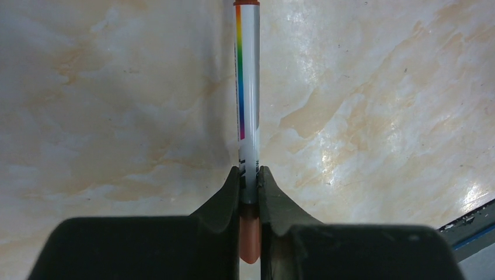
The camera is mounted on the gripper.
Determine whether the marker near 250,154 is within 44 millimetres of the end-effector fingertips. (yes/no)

yes

